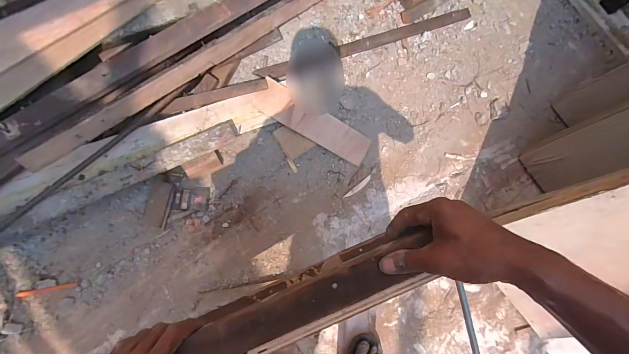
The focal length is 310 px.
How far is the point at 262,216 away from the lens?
989 millimetres

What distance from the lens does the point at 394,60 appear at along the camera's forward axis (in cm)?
110.9

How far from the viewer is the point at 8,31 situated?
27.67 inches

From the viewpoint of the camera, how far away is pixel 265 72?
0.983 metres

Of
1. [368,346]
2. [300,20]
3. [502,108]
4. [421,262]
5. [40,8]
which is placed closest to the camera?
[421,262]

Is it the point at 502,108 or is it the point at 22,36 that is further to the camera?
the point at 502,108

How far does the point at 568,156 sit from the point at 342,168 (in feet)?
2.493

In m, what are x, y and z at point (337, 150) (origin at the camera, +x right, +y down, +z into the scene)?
(0.078, -0.089, 1.031)

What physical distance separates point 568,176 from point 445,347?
0.716 meters

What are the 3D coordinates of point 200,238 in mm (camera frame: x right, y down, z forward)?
(-351, 188, 947)

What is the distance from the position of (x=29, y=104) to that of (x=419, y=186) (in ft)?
3.697

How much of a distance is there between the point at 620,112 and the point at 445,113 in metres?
0.472

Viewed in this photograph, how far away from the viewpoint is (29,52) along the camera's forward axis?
72.8cm

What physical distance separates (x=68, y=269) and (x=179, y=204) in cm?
34.7

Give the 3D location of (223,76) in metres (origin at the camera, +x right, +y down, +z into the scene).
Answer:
(-0.287, -0.319, 0.974)

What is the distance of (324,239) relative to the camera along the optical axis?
39.43 inches

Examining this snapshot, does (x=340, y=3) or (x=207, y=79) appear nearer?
(x=207, y=79)

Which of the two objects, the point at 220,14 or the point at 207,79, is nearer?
the point at 220,14

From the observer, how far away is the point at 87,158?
2.789 ft

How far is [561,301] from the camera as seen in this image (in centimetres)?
25.4

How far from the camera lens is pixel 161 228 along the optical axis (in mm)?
919

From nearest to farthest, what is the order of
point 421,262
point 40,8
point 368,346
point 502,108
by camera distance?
1. point 421,262
2. point 40,8
3. point 368,346
4. point 502,108

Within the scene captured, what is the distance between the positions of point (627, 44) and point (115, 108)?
1.737m
